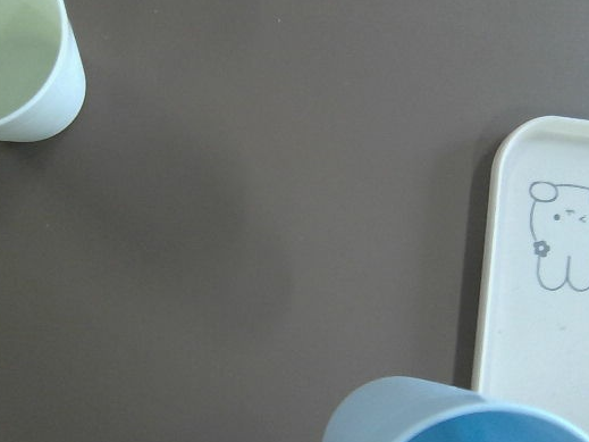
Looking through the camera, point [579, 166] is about 12.5 in away.
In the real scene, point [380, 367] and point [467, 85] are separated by 6.6 in, point to point.
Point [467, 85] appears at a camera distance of 12.1 in.
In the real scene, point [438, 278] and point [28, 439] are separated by 9.2 in, point to point.
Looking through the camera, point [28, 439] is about 10.4 in away.
